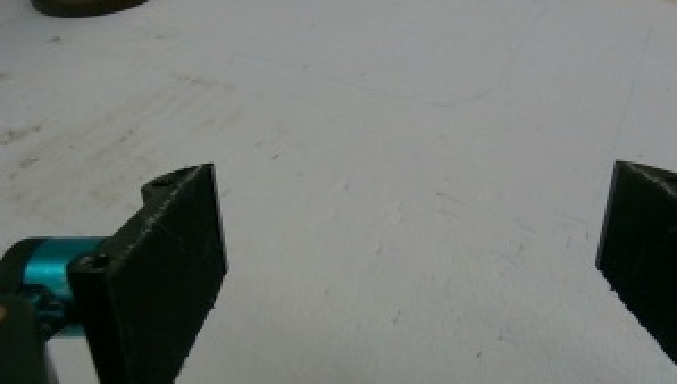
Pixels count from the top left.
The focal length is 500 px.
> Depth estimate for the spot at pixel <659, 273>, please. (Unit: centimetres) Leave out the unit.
8.6
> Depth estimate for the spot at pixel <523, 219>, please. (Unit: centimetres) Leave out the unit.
20.6
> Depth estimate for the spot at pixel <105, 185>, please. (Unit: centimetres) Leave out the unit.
24.5
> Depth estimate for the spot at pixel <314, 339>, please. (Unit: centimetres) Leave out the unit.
17.4
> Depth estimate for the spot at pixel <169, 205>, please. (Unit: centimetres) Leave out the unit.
8.9
